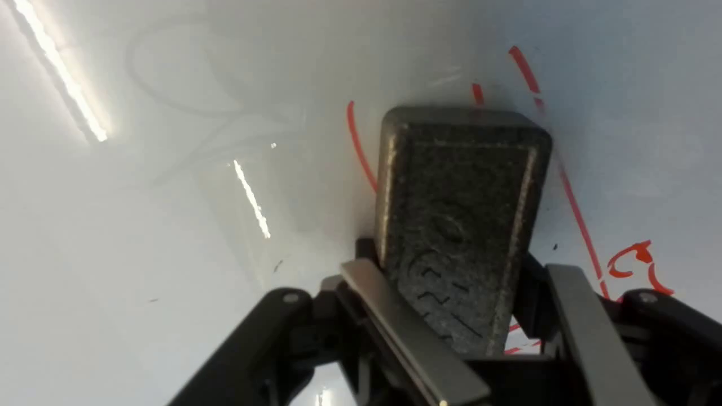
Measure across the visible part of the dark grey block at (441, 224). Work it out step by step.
Actual size ≈ 5.2 cm
Edges: (376, 211), (529, 242)
Size in pixels = √((529 - 376)² + (242 - 211)²) = 156 px
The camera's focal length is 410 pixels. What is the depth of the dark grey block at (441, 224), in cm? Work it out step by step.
Depth = focal length · actual size / size in pixels = 410 · 5.2 / 156 = 13.7 cm
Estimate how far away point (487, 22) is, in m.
0.14
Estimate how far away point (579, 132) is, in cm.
15.6
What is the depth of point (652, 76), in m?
0.15
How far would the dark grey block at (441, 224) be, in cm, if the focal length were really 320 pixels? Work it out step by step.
Depth = focal length · actual size / size in pixels = 320 · 5.2 / 156 = 10.7 cm
